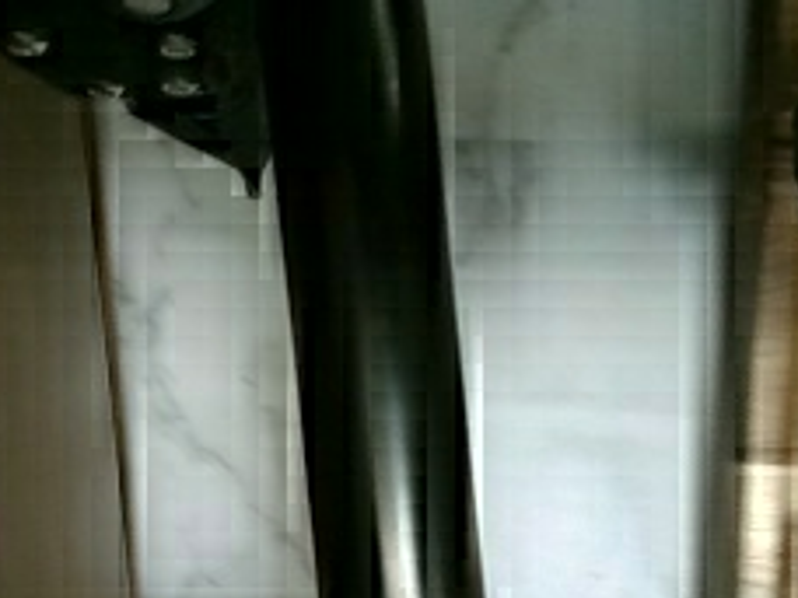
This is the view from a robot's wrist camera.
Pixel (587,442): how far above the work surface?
approx. 0.000 m
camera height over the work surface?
approx. 0.212 m
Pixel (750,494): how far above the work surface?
approx. 0.015 m
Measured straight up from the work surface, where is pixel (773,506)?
approx. 0.015 m
